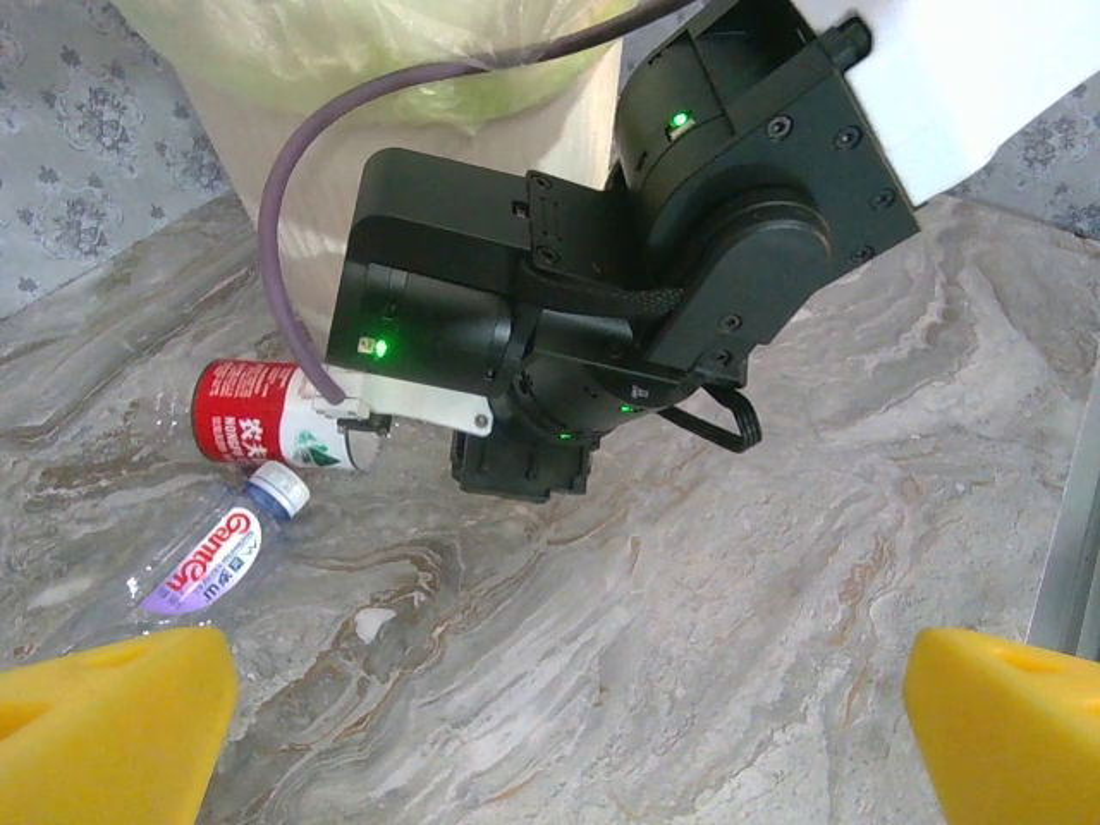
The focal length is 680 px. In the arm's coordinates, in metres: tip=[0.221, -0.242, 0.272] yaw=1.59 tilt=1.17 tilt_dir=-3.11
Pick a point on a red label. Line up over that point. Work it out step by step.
Red label: at (238, 394)
Where the gripper would land: below the image
Offset right in the image ≈ -0.190 m
Offset up in the image ≈ 0.222 m
Image right, in the arm's axes = (cos(yaw), sin(yaw)) = (cos(1.59), sin(1.59)) = (-0.019, 1.000)
Image up, in the arm's axes = (-sin(yaw), cos(yaw)) = (-1.000, -0.019)
Move = offset right · image right + offset up · image up = -0.190 · (-0.019, 1.000) + 0.222 · (-1.000, -0.019) = (-0.218, -0.194) m
Target = tip + move = (0.221, -0.242) + (-0.218, -0.194) = (0.003, -0.436) m
Distance to move = √((-0.218)² + (-0.194)²) = 0.292 m
Lined up before the move (within 0.02 m)? 0.292 ≥ 0.02, so no
